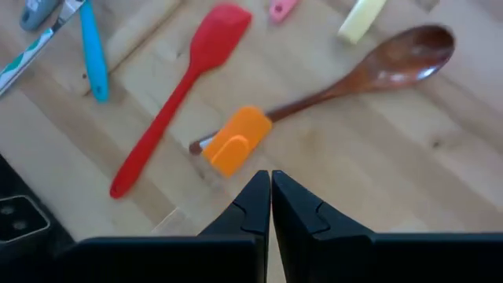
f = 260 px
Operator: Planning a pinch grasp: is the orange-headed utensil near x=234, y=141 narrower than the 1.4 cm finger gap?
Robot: no
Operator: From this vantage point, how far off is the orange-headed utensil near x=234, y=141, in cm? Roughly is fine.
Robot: 21 cm
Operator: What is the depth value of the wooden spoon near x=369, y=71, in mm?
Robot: 205 mm
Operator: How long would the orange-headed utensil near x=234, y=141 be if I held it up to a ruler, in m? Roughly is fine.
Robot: 0.06 m
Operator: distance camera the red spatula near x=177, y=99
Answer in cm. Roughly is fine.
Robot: 24 cm
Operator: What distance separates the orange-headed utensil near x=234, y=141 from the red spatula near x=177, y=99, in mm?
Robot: 70 mm
